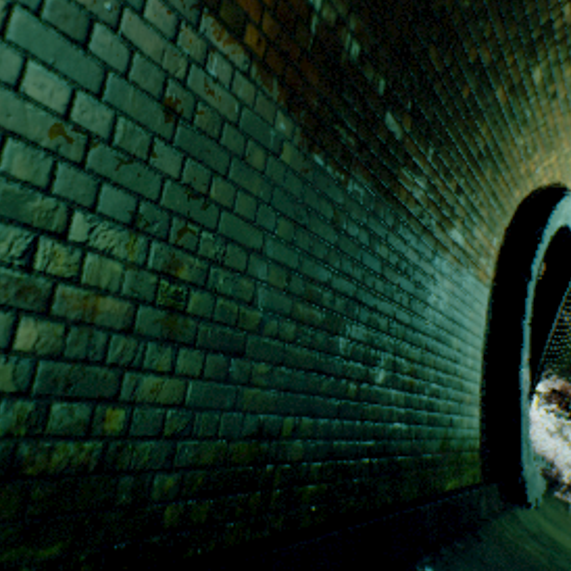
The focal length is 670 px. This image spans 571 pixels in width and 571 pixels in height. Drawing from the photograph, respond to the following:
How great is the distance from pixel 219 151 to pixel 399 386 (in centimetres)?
229

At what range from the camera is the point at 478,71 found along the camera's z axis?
4411 millimetres

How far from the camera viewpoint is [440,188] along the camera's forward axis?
14.4 ft

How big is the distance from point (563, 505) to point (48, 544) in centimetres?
860

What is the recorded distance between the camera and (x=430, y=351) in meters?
4.53

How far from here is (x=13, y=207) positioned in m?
1.44

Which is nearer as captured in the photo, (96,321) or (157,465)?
(96,321)

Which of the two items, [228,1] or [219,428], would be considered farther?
[219,428]

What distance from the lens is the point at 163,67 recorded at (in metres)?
1.83

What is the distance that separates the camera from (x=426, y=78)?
12.4 ft

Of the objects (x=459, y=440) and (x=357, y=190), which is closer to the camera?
(x=357, y=190)

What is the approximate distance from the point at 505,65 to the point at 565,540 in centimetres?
468

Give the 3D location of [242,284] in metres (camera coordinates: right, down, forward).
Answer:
(-0.15, -0.01, 2.34)

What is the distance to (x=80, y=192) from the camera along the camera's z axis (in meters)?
1.61

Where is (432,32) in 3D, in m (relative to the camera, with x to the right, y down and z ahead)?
(0.82, -1.43, 3.66)

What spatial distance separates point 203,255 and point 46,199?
66 centimetres

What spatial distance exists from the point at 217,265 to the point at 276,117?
24.9 inches

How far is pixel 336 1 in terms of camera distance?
8.89 feet

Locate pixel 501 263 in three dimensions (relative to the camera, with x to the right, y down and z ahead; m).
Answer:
(1.99, -0.23, 6.32)

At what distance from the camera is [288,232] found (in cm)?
260

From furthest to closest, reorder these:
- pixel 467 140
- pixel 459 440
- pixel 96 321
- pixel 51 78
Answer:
1. pixel 459 440
2. pixel 467 140
3. pixel 96 321
4. pixel 51 78

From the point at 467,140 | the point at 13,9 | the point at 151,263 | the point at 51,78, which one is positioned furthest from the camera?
the point at 467,140

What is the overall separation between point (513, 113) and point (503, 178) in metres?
0.65
